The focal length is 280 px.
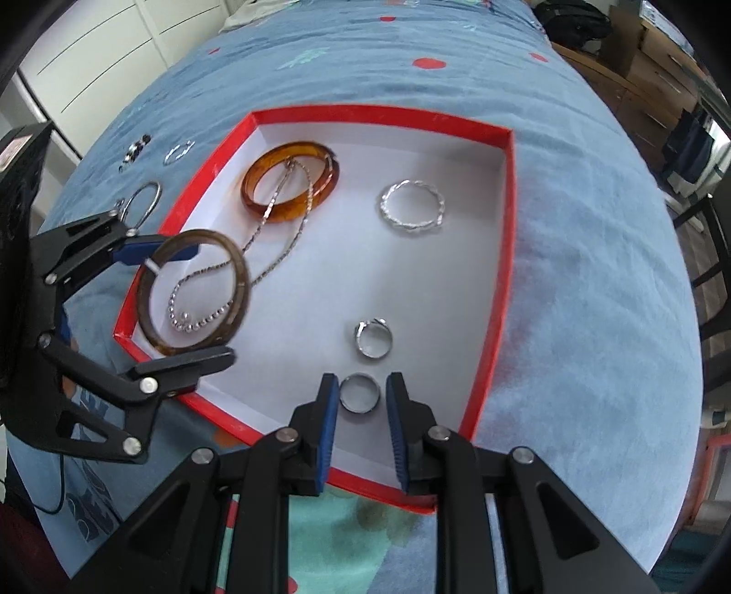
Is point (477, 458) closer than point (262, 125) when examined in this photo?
Yes

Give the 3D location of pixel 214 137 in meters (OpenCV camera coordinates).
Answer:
(-0.158, -0.181, 0.229)

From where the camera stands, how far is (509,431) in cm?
10.9

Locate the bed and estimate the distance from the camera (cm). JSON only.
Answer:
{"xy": [594, 273], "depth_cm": 12.6}

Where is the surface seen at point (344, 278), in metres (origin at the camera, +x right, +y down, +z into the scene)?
(-0.010, -0.016, 0.154)

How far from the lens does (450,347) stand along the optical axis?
0.429 ft

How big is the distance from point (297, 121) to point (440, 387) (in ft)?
0.70

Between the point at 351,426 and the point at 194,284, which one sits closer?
the point at 351,426

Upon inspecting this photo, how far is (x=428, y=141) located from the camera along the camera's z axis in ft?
0.54

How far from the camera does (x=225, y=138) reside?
6.79 inches

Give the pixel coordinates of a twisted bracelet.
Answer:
[412,207]

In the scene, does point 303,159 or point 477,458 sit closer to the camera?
point 477,458

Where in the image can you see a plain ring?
(360, 391)

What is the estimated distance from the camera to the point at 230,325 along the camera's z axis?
127mm

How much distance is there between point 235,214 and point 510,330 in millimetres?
196

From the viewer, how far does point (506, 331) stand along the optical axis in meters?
0.12

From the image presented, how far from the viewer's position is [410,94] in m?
0.21

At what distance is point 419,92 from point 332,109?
0.385ft

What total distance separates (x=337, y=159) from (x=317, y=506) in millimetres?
223

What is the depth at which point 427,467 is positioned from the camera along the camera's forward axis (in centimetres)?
7.1
